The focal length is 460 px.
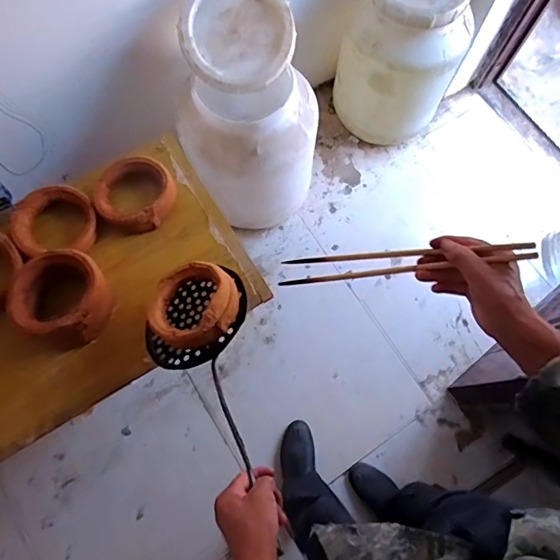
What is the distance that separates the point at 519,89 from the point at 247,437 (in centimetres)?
163.5

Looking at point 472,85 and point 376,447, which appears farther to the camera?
point 472,85

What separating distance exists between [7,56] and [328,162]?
1110mm

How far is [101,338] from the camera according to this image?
0.967 m

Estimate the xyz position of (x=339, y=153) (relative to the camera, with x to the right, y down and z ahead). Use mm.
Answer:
(227, -482, 1694)

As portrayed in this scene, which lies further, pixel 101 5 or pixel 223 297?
pixel 101 5

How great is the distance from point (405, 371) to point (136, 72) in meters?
1.380

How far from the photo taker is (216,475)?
147.7 centimetres

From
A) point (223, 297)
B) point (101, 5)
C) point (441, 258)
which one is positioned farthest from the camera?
point (101, 5)

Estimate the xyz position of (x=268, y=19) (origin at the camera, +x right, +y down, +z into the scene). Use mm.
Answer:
(-29, -652, 1107)

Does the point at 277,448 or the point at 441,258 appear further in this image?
the point at 277,448

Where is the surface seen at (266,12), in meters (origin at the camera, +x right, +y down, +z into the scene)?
(-0.034, -0.665, 1.101)

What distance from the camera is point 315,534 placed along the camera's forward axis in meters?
0.792

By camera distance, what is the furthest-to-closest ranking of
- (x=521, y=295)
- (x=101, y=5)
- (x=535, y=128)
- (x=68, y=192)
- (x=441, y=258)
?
1. (x=535, y=128)
2. (x=101, y=5)
3. (x=68, y=192)
4. (x=441, y=258)
5. (x=521, y=295)

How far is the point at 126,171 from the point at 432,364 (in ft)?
3.610

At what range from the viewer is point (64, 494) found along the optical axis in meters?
1.530

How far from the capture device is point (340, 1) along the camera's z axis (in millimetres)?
1339

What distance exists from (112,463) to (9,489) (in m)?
0.325

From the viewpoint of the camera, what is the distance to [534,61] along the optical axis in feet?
5.634

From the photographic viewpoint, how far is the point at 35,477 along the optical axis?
5.069 ft

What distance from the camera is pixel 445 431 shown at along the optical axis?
4.823ft

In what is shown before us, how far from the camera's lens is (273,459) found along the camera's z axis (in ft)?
4.800

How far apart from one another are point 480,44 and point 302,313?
1116 mm
